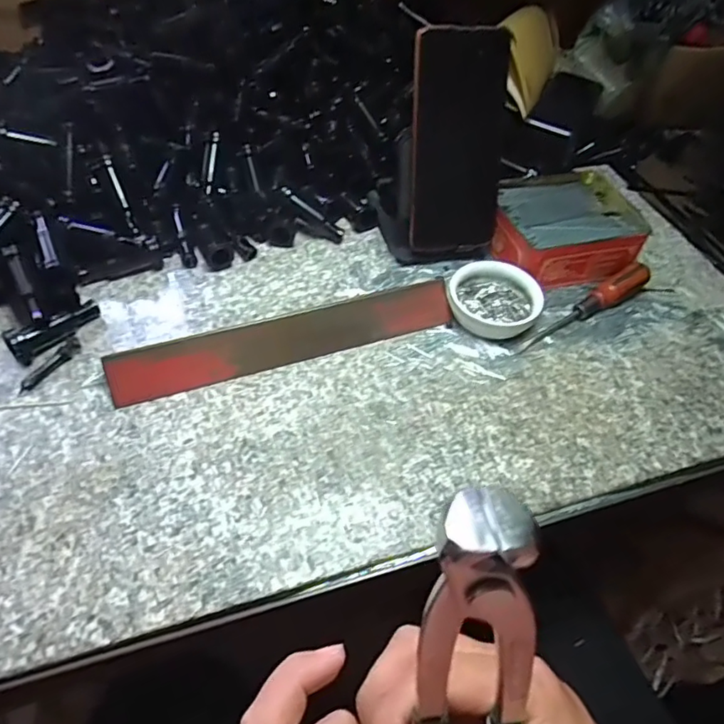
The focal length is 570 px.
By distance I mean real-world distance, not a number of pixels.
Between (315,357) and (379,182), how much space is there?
220mm

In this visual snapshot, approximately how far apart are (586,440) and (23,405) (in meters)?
0.391

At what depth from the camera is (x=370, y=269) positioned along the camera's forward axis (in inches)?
19.73

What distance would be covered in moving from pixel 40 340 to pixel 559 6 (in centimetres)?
81.7

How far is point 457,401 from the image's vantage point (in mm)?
413

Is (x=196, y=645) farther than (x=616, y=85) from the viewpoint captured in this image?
No

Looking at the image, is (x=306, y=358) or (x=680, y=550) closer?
(x=306, y=358)

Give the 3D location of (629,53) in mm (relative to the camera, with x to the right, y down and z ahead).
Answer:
(329, -379, 696)

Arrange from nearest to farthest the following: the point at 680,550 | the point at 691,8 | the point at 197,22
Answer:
the point at 197,22, the point at 691,8, the point at 680,550

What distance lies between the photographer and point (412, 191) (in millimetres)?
475

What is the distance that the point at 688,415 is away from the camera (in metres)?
0.423

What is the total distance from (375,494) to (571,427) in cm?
15.3

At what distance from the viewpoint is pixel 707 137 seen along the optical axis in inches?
31.08

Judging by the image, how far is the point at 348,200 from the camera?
545 mm

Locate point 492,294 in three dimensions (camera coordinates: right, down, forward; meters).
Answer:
(0.109, -0.057, 0.475)

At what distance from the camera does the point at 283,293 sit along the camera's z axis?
1.551ft

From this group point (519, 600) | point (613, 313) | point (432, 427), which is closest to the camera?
point (519, 600)

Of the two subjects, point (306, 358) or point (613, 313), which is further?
point (613, 313)

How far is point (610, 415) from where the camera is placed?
416mm

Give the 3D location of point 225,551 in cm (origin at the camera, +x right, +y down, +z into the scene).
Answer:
(-8.0, 11.0, 33.0)

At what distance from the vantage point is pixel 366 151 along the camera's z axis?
56.1 centimetres

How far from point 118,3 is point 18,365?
0.405 metres

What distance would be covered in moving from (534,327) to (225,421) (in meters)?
0.255
